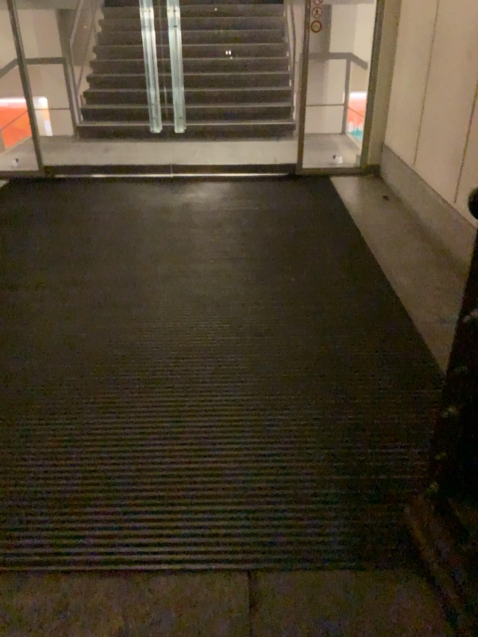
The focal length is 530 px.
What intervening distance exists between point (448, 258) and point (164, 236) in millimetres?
1961

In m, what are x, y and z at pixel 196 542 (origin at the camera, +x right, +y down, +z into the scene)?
(-0.13, 0.71, 1.64)

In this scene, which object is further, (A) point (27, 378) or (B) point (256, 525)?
(A) point (27, 378)

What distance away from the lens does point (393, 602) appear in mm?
1459

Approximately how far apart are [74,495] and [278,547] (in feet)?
2.33

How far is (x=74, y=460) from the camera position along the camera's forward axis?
1956 mm

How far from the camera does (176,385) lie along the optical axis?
2344 millimetres

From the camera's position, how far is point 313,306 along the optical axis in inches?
116

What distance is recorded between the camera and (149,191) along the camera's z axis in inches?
192

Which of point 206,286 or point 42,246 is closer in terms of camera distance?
point 206,286

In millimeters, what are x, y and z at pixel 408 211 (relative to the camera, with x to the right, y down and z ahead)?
(1354, -796, 4242)

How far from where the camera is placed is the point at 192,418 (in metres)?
2.15

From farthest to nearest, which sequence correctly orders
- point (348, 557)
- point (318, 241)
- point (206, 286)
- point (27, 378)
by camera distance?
point (318, 241)
point (206, 286)
point (27, 378)
point (348, 557)

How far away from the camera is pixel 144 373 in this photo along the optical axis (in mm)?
2428

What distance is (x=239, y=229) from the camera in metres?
3.99

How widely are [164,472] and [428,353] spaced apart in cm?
138

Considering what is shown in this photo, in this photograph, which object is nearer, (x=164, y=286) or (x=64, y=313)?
(x=64, y=313)

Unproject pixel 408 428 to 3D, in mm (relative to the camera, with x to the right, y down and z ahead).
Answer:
(664, 454, 2080)

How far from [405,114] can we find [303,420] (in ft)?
10.2

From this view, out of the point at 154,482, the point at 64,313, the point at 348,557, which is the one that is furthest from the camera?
the point at 64,313

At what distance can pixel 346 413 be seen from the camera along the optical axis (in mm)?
2166

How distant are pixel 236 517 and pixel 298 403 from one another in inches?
25.0

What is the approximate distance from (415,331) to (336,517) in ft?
4.23
